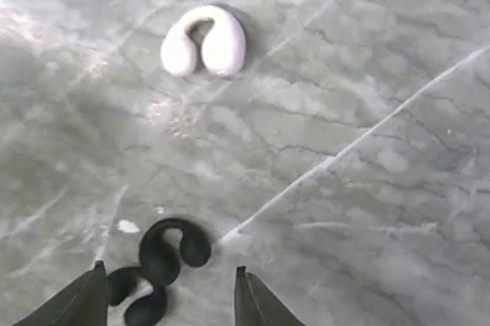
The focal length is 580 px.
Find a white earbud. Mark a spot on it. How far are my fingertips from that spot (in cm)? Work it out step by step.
Where the fingertips would meet: at (168, 285), depth ≈ 14.9 cm
White earbud: at (225, 41), depth ≈ 17.9 cm
Forward = object depth - fingertip depth = 17.9 - 14.9 = 3.0 cm
Right of the fingertips ≈ 1.7 cm
Down from the fingertips ≈ -7.2 cm
Distance = √(forward² + right² + down²) = √(3.0² + 1.7² + (-7.2)²) = 8.0 cm
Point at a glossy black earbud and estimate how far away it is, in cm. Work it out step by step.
Position in the image: (160, 263)
Edges: (140, 266), (203, 229)
Size in pixels = √((203 - 140)² + (266 - 229)²) = 73 px
Actual size ≈ 2.7 cm
Depth = focal length × actual size / size in pixels = 580 × 2.7 / 73 = 21.5 cm
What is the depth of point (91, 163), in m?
0.22
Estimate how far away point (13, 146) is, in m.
0.22
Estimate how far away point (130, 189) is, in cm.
21.6
